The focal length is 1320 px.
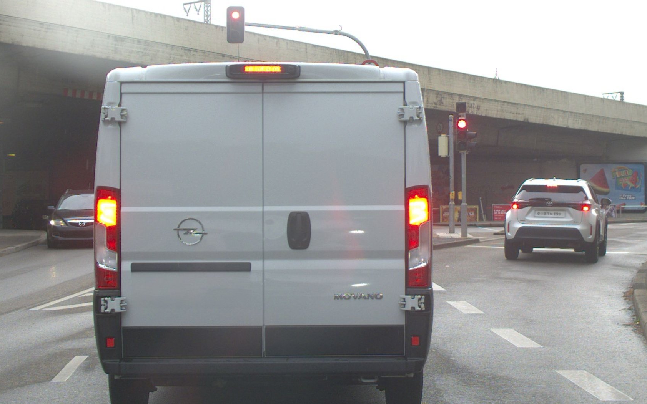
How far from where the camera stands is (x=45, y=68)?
42072 millimetres

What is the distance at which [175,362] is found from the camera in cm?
775

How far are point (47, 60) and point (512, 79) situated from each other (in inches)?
978

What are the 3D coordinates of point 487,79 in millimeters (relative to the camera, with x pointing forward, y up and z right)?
(57757, 5343, 7193)

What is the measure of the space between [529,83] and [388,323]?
5397cm

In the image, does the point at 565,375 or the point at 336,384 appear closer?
the point at 336,384

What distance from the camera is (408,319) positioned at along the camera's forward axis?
772 centimetres

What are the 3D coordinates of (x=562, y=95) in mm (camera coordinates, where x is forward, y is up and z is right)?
(62898, 5046, 11416)

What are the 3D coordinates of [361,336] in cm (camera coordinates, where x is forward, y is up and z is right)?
(767, -78, 22)

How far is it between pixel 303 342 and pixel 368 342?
14.9 inches

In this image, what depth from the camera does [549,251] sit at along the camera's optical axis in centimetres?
2749

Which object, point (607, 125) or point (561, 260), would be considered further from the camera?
point (607, 125)

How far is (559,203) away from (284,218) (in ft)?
57.1

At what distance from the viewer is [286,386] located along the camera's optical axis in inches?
303

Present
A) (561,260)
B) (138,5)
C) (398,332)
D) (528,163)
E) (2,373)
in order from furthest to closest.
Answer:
1. (528,163)
2. (138,5)
3. (561,260)
4. (2,373)
5. (398,332)

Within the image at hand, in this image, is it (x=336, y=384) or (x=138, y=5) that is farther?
(x=138, y=5)

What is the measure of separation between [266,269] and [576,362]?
4367 millimetres

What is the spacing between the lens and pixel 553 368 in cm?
1081

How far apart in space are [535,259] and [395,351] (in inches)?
683

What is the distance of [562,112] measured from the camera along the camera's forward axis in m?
62.9

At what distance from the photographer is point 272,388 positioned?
8.40 m

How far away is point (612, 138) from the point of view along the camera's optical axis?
238 feet

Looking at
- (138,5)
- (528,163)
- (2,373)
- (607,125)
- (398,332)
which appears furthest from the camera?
(528,163)
